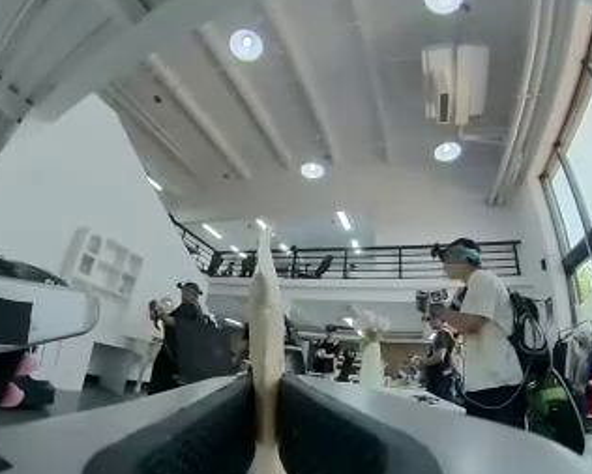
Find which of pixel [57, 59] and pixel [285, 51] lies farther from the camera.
pixel [285, 51]
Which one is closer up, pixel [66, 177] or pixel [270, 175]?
pixel [66, 177]
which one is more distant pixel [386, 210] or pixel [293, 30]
pixel [386, 210]
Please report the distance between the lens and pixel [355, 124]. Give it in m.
5.82
